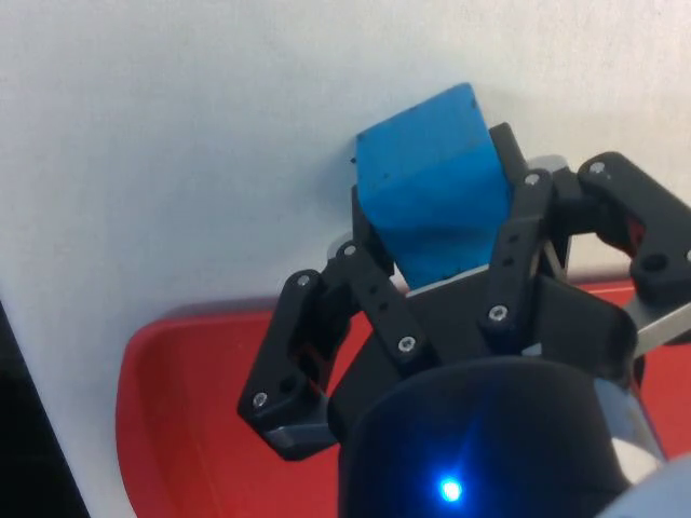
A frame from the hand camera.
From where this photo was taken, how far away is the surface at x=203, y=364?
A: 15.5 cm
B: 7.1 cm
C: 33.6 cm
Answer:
C: 33.6 cm
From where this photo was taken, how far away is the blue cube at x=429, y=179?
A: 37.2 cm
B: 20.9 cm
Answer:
B: 20.9 cm
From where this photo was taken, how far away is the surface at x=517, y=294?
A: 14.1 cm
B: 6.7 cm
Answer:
A: 14.1 cm
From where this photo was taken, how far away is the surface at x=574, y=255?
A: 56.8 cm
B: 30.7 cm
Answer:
B: 30.7 cm
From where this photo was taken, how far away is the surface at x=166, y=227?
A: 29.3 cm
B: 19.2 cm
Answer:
A: 29.3 cm
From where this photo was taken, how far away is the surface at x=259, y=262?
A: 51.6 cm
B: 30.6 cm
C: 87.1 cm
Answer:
B: 30.6 cm
